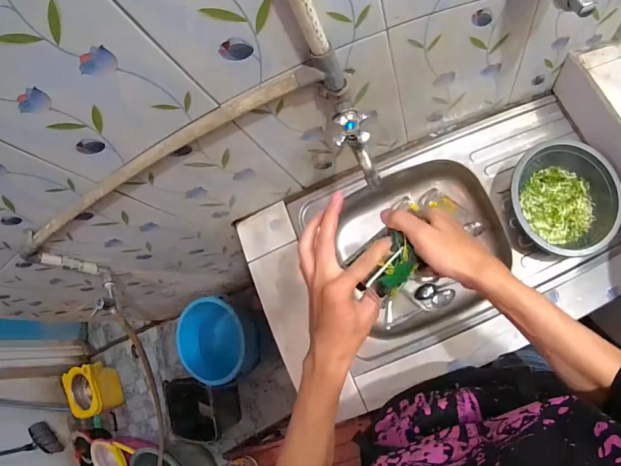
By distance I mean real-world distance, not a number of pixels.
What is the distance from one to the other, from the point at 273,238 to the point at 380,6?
563 mm

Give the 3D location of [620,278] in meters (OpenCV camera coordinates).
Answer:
(0.630, 0.095, 0.620)

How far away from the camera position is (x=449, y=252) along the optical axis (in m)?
0.38

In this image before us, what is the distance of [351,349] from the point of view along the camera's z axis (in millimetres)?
411

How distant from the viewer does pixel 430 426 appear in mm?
420

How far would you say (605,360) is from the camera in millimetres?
288

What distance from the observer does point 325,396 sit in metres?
0.41

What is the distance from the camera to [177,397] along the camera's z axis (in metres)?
1.44

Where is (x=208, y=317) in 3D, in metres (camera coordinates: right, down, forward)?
(-0.406, 0.318, 1.472)

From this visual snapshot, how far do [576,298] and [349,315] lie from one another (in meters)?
0.56

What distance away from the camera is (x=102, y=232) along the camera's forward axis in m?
0.71

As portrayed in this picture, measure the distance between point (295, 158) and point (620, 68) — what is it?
0.69 m

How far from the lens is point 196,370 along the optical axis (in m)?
1.43

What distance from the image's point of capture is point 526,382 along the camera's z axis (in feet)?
1.48

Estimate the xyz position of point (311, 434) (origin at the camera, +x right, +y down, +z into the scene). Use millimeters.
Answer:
(-10, 223, 400)
